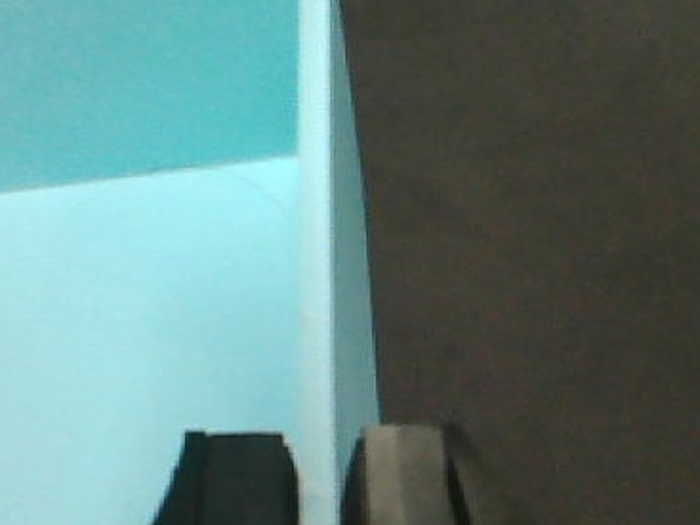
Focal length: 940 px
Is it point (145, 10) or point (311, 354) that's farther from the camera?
point (145, 10)
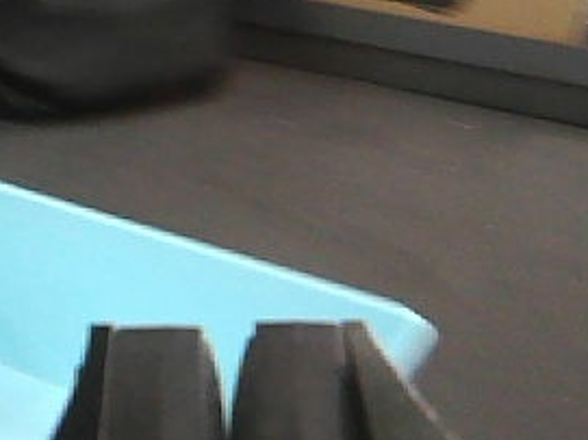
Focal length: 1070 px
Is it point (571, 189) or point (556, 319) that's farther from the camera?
point (571, 189)
